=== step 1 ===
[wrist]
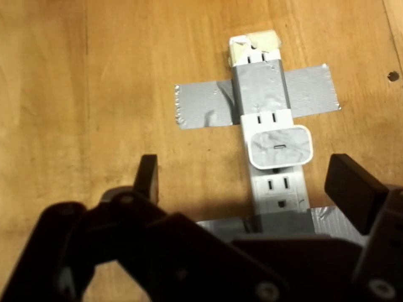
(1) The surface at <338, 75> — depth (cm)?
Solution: 30.4
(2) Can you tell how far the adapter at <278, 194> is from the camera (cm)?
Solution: 26.1
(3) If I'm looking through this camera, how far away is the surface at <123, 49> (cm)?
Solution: 34.4
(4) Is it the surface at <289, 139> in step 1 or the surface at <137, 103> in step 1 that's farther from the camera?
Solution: surface at <137, 103> in step 1
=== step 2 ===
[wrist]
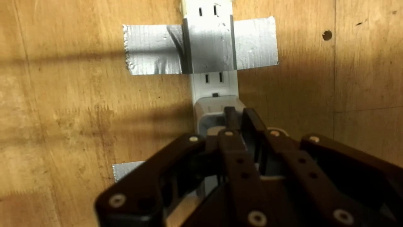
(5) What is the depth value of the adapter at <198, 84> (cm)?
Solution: 21.7
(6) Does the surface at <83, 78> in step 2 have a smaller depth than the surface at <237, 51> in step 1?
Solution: Yes
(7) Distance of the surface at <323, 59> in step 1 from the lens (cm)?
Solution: 31.0
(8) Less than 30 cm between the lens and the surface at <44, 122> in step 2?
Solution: Yes
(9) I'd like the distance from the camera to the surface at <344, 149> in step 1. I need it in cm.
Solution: 28.8
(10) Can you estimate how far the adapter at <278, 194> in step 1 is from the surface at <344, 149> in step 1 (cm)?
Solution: 8.2
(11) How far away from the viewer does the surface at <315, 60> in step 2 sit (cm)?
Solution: 24.7
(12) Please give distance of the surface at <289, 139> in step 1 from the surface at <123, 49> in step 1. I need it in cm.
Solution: 20.9
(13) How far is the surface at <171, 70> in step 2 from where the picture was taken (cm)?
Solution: 24.0
